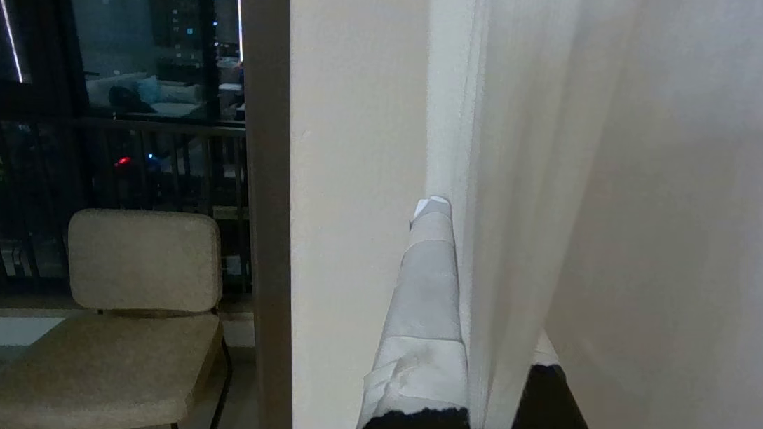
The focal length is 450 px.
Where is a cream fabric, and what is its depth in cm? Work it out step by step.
Position in the image: (144, 266)
Endpoints: (143, 309), (146, 211)
Apparent span = √((146 − 143)² + (309 − 211)²) = 98 px
True span ≈ 36.8 cm
Depth = focal length × true span ÷ apparent span = 450 × 36.8 ÷ 98 = 169.0 cm
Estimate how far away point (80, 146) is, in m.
1.71
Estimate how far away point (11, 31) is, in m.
1.53
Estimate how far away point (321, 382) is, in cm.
30.9
